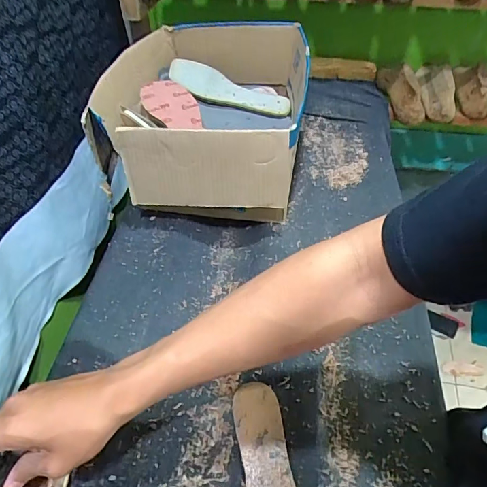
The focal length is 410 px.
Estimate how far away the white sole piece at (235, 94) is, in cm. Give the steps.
Edge pixels: (169, 66), (288, 115)
Physical size ≈ 24.5 cm
Apparent size = √((288 − 169)² + (115 − 66)²) = 129 px
Depth = focal length × physical size ÷ apparent size = 410 × 24.5 ÷ 129 = 77.9 cm
